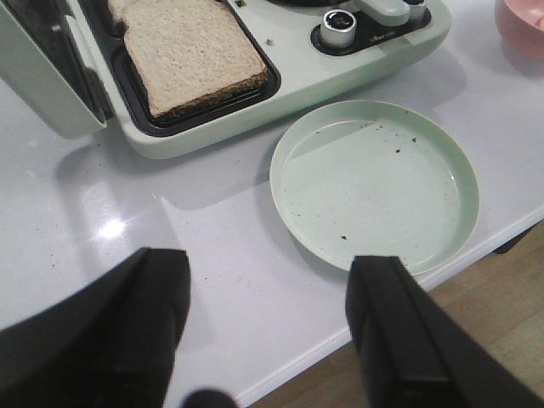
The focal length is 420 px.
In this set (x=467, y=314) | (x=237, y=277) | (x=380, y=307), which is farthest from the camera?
(x=467, y=314)

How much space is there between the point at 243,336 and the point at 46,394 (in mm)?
276

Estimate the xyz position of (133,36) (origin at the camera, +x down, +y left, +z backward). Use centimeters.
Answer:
(-13.8, 12.9, -38.8)

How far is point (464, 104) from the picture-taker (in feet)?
1.48

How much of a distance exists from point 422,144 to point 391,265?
1.111 feet

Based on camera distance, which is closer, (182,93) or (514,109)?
(182,93)

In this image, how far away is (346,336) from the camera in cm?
32.6

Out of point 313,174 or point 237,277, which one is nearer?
point 237,277

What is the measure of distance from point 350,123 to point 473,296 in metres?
1.02

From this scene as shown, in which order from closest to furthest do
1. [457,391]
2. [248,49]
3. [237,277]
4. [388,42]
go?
1. [457,391]
2. [237,277]
3. [248,49]
4. [388,42]

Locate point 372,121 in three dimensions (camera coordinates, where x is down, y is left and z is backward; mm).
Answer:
(-66, -103, -429)

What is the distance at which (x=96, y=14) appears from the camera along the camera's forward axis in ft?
1.40

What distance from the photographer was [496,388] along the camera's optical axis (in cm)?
6.7

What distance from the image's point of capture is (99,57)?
1.281ft

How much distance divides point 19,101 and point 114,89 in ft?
0.47

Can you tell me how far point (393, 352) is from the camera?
3.01 inches

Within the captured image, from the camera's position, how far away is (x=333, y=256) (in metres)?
0.35

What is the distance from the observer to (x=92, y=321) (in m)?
0.08

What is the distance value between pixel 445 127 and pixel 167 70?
0.928ft

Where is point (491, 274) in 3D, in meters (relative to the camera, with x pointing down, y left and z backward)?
(0.268, -0.658, -1.264)

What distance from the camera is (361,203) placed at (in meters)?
0.38

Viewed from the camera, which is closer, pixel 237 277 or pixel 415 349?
pixel 415 349

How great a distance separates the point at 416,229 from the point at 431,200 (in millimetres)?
35
